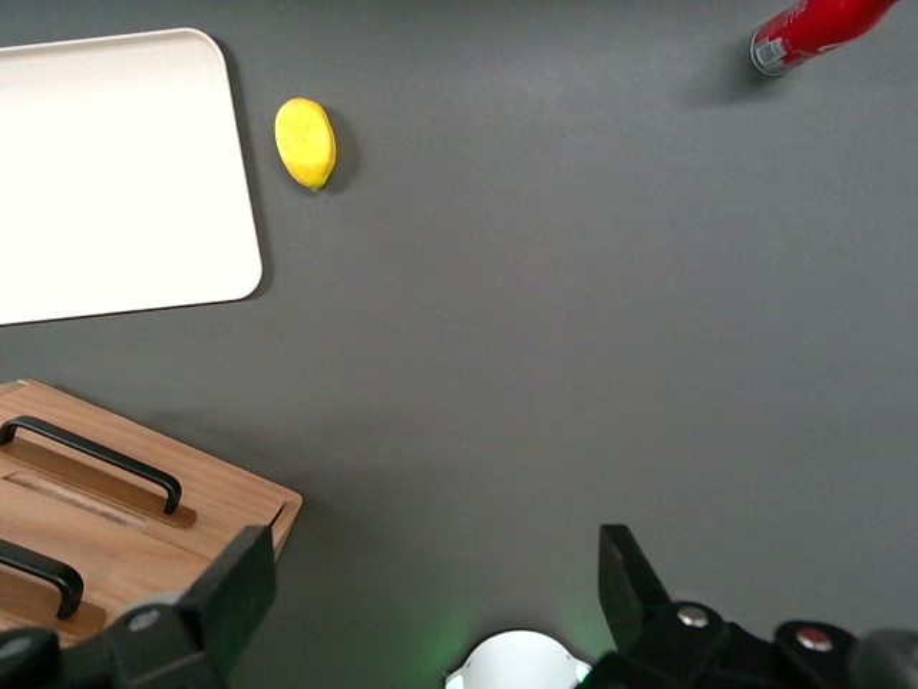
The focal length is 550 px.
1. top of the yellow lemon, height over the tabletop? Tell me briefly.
Its top is 1.5 inches up.
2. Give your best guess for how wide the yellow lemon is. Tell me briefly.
The yellow lemon: about 2.2 inches.
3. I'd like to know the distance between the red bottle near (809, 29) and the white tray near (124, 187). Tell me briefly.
About 26.2 inches.
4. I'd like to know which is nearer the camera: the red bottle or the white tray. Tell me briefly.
The red bottle is closer.
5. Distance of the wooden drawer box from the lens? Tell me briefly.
That's 19.9 inches.
